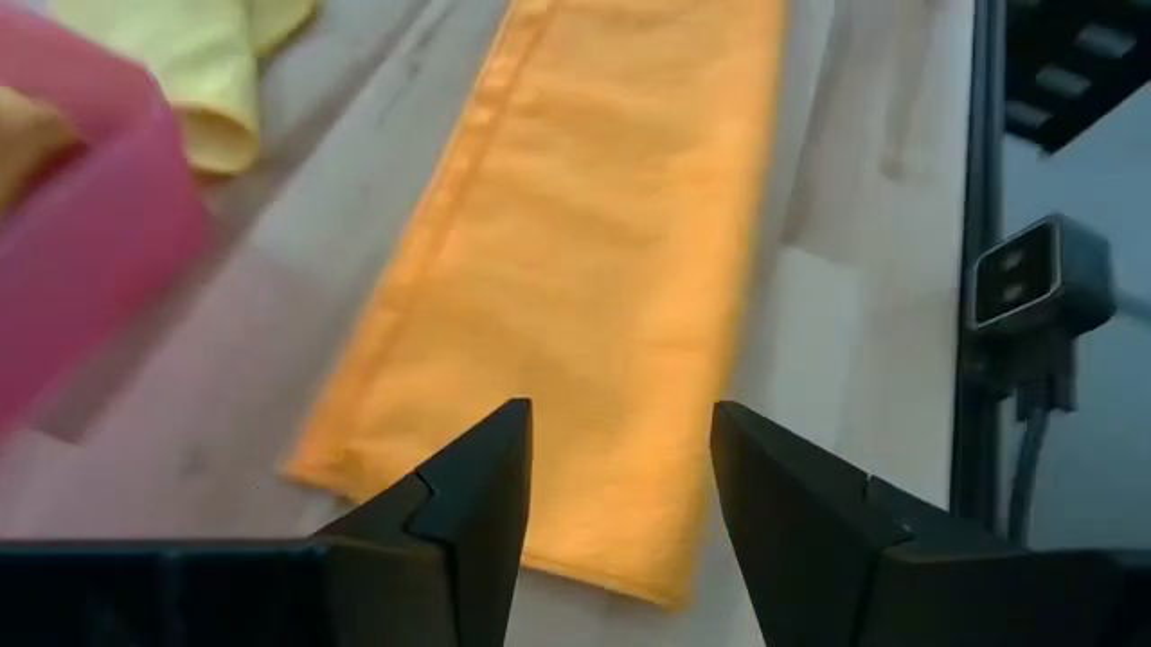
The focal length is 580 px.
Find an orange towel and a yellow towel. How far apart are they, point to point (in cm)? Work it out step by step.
Orange towel: pixel (558, 297), depth ~ 25.7 cm
Yellow towel: pixel (198, 42), depth ~ 26.3 cm
Gap across the image ~ 20.2 cm
Depth gap = 26.3 - 25.7 = 0.6 cm
Straight-line distance = sqrt(gap across the image**2 + depth gap**2) = sqrt(20.2**2 + 0.6**2) = 20.2 cm
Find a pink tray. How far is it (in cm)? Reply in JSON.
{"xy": [101, 236], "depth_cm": 19.1}
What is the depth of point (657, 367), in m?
0.25
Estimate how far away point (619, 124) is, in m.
0.31
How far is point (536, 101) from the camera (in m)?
0.30
